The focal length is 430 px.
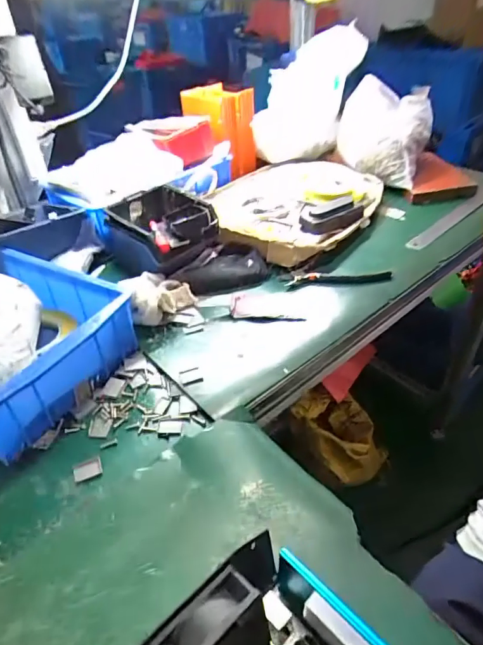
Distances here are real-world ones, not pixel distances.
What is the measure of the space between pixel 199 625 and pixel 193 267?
47.4 cm

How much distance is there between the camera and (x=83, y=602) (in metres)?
0.314

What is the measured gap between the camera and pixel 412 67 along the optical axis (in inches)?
47.77

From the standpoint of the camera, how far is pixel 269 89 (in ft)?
3.050

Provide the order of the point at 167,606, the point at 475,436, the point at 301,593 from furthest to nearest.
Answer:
the point at 475,436, the point at 167,606, the point at 301,593

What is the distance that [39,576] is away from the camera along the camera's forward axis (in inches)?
12.94

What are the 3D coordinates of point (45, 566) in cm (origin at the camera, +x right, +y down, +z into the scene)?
(-15.1, 18.8, 33.4)

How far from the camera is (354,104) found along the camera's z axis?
80.3cm

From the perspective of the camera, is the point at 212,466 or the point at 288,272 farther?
the point at 288,272

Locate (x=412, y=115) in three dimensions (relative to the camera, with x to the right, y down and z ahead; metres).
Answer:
(0.287, -0.347, 0.732)

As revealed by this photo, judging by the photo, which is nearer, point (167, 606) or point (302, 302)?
point (167, 606)

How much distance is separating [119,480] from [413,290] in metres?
0.434

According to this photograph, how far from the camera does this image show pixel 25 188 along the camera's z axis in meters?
0.727

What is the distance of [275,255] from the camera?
24.16 inches

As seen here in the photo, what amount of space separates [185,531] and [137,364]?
208mm

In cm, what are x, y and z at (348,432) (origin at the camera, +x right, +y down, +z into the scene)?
(28.9, 29.5, 116.7)

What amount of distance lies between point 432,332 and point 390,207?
0.500 metres

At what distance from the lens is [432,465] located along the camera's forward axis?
1.172 meters

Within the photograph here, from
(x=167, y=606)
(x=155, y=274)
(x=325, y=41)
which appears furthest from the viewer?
(x=325, y=41)

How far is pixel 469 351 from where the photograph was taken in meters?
1.120

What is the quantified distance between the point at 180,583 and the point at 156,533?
4.4 cm

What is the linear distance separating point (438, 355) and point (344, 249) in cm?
63.0

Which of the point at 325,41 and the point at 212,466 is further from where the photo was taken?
the point at 325,41
